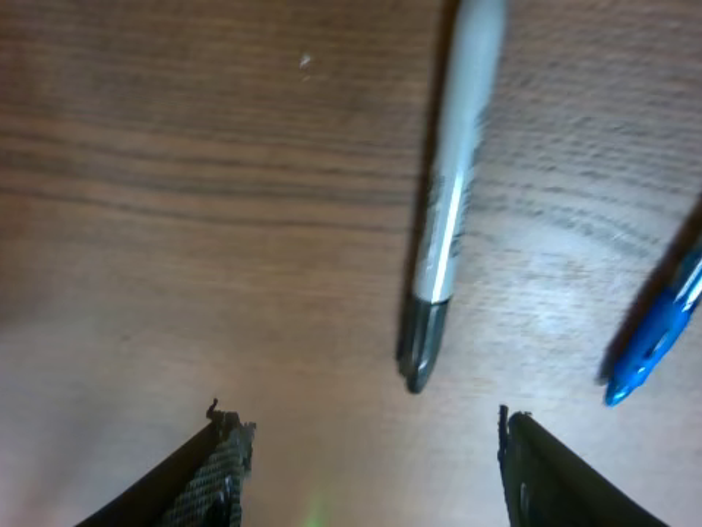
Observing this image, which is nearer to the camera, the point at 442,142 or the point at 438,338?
the point at 442,142

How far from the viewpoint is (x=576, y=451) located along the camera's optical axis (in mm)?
209

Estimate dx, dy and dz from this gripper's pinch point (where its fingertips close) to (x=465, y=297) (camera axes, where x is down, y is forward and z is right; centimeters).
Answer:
(-2.3, 6.7, 3.5)

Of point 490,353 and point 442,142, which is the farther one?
point 490,353

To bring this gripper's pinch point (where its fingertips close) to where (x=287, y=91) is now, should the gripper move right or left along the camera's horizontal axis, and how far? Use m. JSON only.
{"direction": "left", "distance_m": 0.022}

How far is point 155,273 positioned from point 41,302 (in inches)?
2.14

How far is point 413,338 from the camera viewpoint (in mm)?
164

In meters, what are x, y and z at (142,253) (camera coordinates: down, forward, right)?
(-0.003, 0.168, -0.072)

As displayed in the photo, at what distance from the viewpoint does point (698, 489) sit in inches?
8.53

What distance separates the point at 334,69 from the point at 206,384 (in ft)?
0.483

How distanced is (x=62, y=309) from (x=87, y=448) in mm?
107

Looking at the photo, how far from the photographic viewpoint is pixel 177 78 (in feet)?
0.420

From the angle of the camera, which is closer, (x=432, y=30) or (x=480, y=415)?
(x=432, y=30)

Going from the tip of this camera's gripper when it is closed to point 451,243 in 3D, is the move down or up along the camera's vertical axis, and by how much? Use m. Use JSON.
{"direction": "up", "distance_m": 0.040}

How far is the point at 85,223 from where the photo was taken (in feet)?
0.532

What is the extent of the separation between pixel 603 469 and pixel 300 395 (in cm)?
14.5

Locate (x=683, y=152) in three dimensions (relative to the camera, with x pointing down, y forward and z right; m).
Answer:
(-0.030, 0.121, 0.089)

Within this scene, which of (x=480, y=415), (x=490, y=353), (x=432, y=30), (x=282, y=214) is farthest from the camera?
(x=480, y=415)

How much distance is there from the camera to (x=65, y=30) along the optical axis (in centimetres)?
12.4

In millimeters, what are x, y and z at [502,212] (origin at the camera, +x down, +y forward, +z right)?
(-15, 140, 45)

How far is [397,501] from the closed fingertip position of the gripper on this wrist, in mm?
187

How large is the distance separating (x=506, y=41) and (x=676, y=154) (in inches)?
2.22

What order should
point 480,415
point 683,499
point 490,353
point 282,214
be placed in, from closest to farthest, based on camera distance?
point 282,214 < point 490,353 < point 480,415 < point 683,499

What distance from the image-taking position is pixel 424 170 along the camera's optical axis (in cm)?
13.5

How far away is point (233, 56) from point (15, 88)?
2.55 inches

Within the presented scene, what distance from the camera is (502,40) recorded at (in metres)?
0.111

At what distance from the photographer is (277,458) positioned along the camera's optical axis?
0.793 feet
